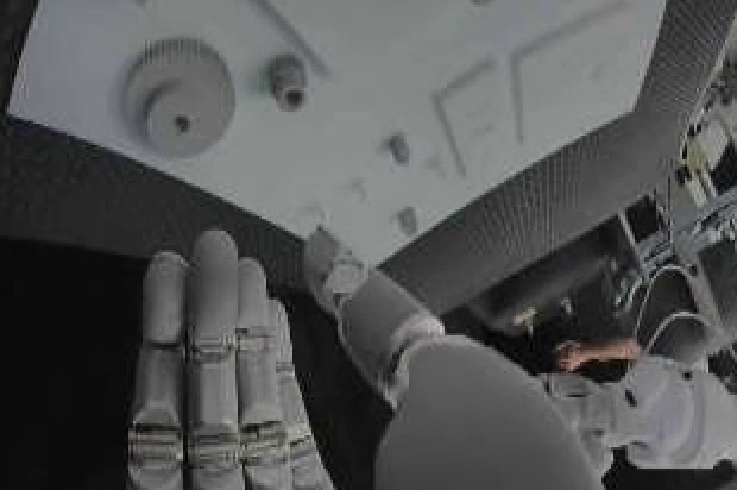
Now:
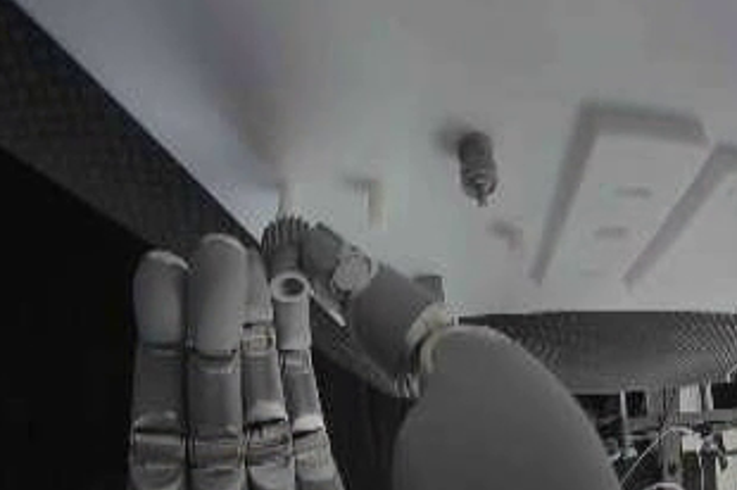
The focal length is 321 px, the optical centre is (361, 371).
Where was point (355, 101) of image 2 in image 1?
[339, 154]
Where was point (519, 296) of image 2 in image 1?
[463, 192]
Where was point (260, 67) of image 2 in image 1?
[298, 162]
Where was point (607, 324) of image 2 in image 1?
[537, 175]
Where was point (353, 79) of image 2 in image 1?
[336, 148]
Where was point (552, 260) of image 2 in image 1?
[465, 162]
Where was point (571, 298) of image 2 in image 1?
[496, 174]
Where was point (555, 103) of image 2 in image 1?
[419, 105]
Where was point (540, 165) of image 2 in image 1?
[429, 128]
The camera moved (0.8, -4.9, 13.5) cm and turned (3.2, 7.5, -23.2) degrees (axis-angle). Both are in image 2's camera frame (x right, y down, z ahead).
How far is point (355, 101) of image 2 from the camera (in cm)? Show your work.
In image 1: (339, 154)
Lens distortion: too large to triangulate
Estimated depth: about 9.1 cm
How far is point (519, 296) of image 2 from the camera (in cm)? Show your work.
In image 1: (463, 192)
Lens distortion: too large to triangulate
Estimated depth: about 20.9 cm
